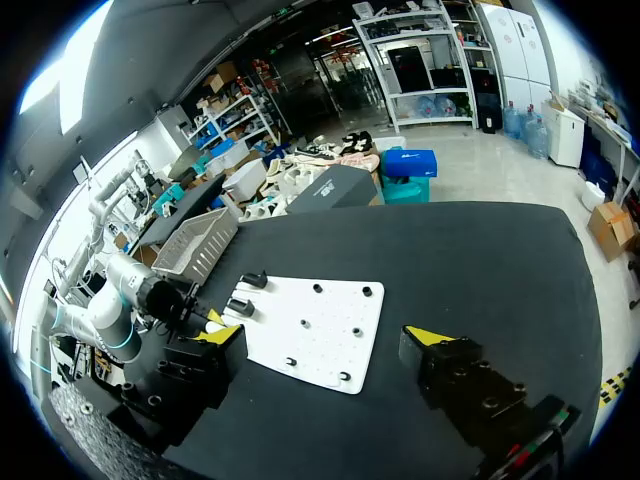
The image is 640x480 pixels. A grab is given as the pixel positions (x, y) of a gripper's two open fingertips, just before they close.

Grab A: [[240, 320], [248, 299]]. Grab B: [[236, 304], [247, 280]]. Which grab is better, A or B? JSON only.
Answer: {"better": "A", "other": "finger_hits_object"}

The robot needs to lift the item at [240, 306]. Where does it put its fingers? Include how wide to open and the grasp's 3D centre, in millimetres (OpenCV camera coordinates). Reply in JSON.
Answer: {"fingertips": [[237, 324], [251, 295]], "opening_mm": 62, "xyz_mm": [-144, 107, 355]}

